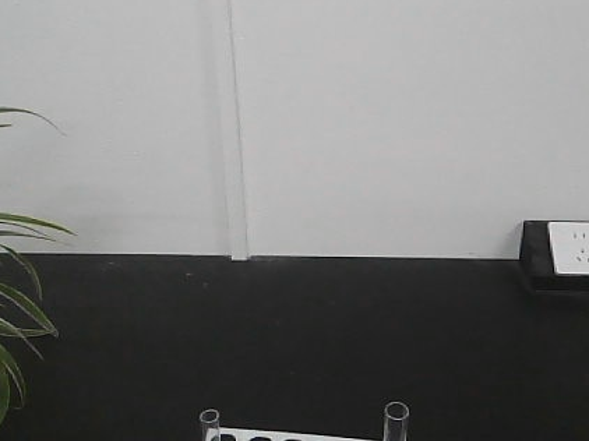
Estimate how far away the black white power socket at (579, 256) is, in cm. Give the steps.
Endpoints: (579, 221), (579, 292)
Real size ≈ 10.8 cm
Apparent size = 292 - 221 = 71 px
Focal length ≈ 690 px
Depth = focal length · real size / apparent size = 690 · 10.8 / 71 = 105.0 cm
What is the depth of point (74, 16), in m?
0.94
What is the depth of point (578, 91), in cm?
95.6
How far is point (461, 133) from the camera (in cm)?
98.1
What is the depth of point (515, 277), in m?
1.02
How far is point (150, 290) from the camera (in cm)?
99.3
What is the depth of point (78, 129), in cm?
100.9
